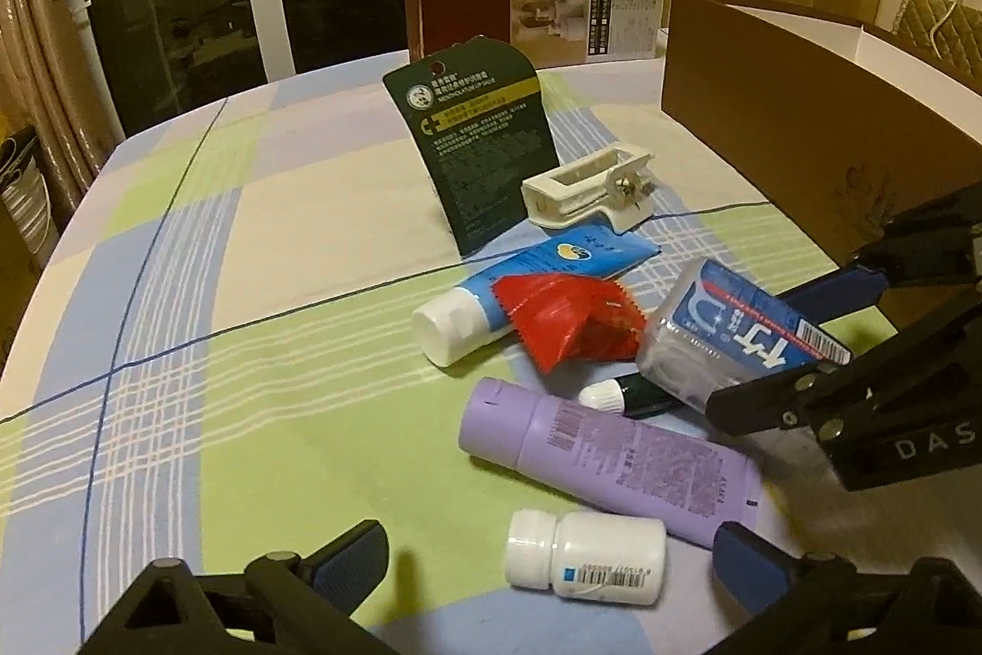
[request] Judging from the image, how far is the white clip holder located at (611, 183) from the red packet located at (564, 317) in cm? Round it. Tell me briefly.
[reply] Approximately 11 cm.
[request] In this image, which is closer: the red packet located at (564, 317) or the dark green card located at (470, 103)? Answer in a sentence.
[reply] It looks like the red packet is nearer.
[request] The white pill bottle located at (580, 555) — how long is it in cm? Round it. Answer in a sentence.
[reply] It's 5 cm long.
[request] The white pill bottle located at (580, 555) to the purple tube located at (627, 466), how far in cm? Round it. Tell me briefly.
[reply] Estimated: 4 cm.
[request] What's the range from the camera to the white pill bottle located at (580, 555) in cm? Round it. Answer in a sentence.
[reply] Its depth is about 15 cm.
